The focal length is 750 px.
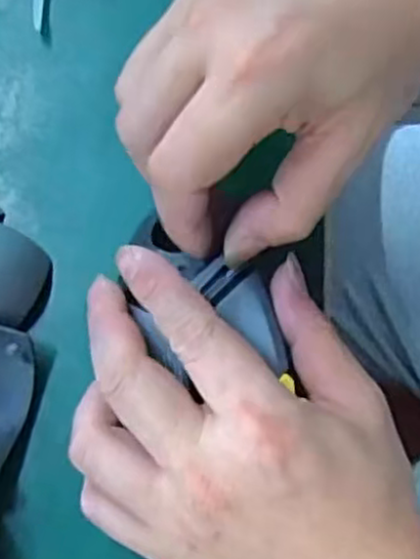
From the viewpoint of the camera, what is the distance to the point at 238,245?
10.90 inches

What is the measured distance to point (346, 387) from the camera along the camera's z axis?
27.8 cm

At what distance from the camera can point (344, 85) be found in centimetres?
24.1

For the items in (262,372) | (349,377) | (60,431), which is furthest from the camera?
(60,431)

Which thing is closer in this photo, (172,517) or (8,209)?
(172,517)

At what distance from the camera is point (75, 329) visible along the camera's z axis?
0.325m

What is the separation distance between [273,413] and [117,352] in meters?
0.061

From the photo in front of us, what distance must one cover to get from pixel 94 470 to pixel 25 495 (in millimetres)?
58

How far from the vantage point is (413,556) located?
250mm

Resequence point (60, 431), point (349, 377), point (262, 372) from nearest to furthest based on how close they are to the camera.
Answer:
point (262, 372) < point (349, 377) < point (60, 431)

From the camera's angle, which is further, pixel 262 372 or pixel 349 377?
pixel 349 377

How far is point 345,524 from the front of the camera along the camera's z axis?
244mm

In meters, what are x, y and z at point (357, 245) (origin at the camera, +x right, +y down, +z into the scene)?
(0.083, -0.019, 0.419)

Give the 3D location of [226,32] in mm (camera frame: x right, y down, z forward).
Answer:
(5, -78, 239)

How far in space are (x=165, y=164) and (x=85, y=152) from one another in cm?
10.8

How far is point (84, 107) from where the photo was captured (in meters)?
0.350

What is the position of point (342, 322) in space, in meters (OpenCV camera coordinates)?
(0.079, 0.026, 0.444)

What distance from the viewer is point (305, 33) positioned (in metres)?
0.235

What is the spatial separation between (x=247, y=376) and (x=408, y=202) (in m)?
0.213

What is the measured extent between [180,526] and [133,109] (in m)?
0.143

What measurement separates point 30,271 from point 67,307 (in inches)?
0.87

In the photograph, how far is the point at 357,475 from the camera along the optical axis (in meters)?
0.249
